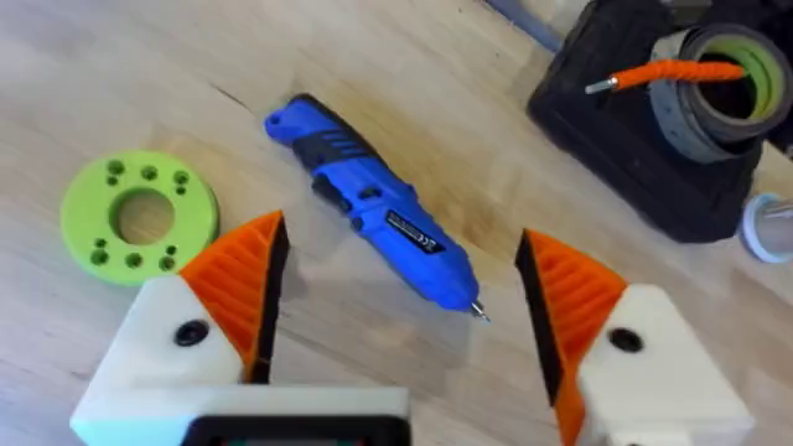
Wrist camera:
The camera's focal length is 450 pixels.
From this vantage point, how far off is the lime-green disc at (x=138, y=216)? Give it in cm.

around 30.8 centimeters

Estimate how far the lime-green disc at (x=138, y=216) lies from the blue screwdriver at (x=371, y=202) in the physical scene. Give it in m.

around 0.158 meters

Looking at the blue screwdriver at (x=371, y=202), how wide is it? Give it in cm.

around 5.2 centimeters

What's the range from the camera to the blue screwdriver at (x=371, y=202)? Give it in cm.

around 32.7 centimeters

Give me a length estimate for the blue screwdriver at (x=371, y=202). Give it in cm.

around 22.0 centimeters

